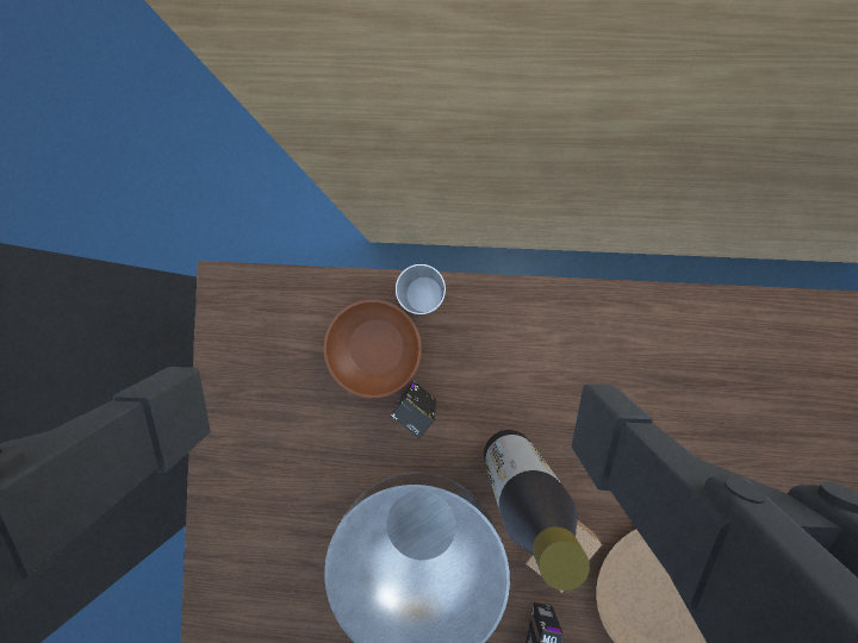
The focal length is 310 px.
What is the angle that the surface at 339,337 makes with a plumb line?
About 46°

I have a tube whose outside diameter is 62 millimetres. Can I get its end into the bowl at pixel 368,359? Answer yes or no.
Yes

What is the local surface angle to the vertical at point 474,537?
About 48°

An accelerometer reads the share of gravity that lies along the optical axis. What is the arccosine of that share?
About 2°

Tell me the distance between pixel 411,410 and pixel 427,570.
About 203 millimetres

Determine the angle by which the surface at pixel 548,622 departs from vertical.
About 0°

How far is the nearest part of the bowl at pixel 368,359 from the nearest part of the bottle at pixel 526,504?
About 109 millimetres

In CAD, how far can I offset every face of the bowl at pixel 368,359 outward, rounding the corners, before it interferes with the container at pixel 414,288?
About 5 millimetres

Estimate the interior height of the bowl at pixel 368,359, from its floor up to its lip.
About 20 millimetres

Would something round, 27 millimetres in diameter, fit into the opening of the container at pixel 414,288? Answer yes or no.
Yes

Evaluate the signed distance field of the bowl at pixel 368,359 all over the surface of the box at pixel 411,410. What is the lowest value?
About 5 millimetres

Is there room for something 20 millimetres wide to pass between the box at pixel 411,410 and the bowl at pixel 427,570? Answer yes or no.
Yes

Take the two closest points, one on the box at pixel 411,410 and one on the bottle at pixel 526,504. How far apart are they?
About 73 millimetres

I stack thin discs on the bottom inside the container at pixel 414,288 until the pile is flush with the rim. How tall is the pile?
About 60 millimetres

